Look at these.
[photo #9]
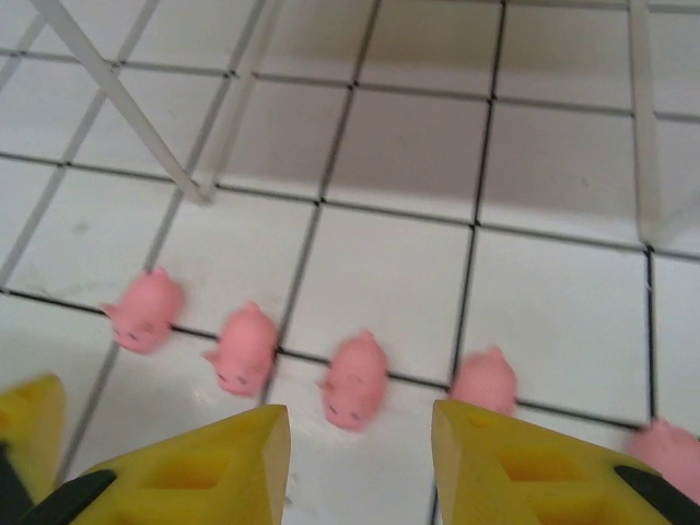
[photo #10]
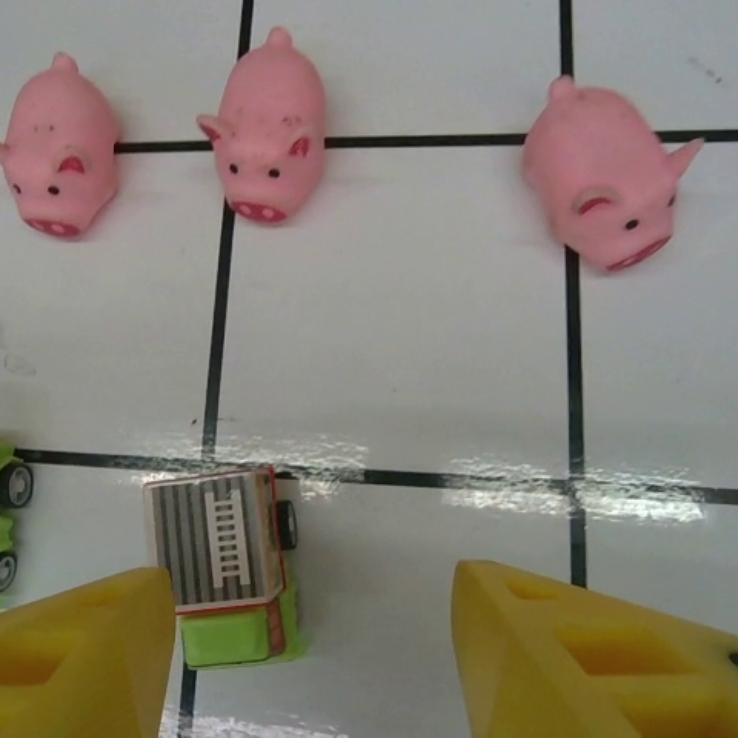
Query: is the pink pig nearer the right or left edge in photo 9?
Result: Left
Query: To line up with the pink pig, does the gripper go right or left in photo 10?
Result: Left
